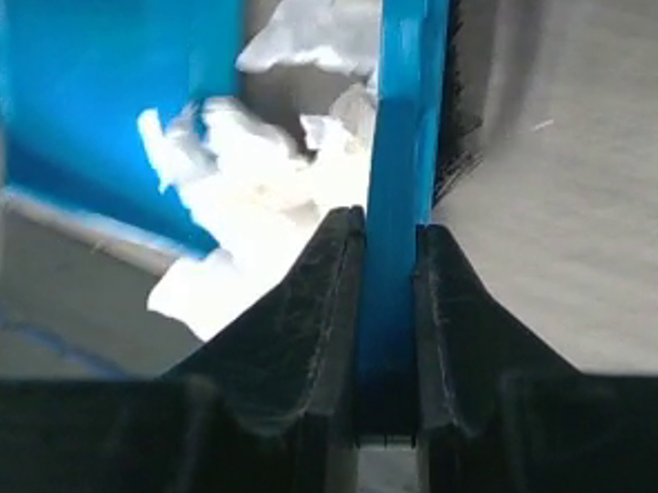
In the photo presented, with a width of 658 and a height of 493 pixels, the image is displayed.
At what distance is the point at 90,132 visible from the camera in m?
0.322

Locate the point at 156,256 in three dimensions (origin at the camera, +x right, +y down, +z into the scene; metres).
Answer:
(-0.064, 0.003, 0.339)

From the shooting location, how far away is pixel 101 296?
36.4 cm

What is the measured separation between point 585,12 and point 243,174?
12.1cm

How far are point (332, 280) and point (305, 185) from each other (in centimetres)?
16.1

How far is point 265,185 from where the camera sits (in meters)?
0.282

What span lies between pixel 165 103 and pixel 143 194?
0.040m

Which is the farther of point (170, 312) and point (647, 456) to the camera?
point (170, 312)

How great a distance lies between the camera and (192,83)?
0.288m

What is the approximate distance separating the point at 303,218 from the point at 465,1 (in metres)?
0.087

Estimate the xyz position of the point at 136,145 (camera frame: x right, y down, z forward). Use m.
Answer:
(-0.068, -0.037, 0.314)

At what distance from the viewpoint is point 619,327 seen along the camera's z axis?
25.9 cm

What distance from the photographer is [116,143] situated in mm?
318

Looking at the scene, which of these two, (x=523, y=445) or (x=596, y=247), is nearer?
(x=523, y=445)

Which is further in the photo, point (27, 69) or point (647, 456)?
point (27, 69)

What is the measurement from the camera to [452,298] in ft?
0.343

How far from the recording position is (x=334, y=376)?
8.5 cm

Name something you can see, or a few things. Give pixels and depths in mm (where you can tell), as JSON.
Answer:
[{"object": "dustpan", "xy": [94, 43], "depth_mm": 302}, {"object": "brush", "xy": [421, 23]}]
